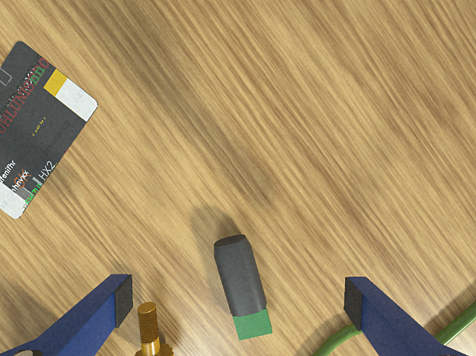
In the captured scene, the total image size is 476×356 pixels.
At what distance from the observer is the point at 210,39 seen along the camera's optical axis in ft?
0.44

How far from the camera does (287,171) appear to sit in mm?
140

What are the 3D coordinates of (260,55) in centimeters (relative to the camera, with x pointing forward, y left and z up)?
(13.3, -1.2, 6.4)

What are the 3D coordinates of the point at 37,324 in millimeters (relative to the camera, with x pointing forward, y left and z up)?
(158, 124, -91)

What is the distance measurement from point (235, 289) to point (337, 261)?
61 mm

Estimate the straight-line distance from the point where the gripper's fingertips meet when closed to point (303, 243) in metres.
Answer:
0.05

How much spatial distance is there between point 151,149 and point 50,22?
8.5 cm

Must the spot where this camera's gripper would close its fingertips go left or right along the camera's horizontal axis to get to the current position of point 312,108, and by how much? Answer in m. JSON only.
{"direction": "right", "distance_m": 0.040}

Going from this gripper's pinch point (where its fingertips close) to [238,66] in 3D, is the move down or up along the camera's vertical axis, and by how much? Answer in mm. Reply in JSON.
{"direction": "up", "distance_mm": 111}

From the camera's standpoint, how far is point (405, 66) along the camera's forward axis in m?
0.13

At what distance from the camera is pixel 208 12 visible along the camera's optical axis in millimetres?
132

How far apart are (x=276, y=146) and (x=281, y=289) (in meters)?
0.08

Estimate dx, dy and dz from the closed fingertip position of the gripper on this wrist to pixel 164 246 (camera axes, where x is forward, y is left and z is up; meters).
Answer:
(0.032, 0.043, 0.012)

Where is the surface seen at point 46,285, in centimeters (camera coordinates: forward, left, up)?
(15.5, 11.6, -6.5)

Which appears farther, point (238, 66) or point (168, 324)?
point (168, 324)

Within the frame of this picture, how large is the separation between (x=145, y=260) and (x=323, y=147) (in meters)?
0.12

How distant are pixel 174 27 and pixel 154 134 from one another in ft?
0.18

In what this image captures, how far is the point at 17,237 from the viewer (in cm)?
15.2

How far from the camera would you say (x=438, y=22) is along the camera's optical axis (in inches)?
5.04

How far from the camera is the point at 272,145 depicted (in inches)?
5.47

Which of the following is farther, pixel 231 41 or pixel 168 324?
pixel 168 324

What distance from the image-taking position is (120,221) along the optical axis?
0.15 meters

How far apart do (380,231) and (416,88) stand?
0.258 feet

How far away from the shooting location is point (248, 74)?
13.5 centimetres
